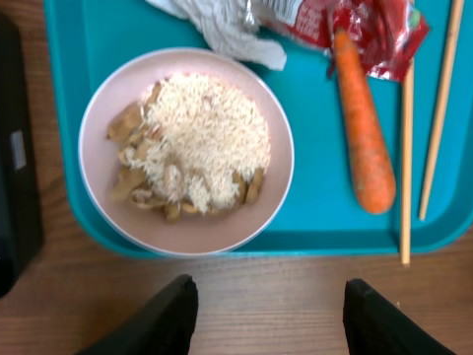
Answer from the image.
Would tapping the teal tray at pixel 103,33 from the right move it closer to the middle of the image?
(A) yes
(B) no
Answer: B
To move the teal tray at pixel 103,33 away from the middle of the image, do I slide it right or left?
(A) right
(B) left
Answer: B
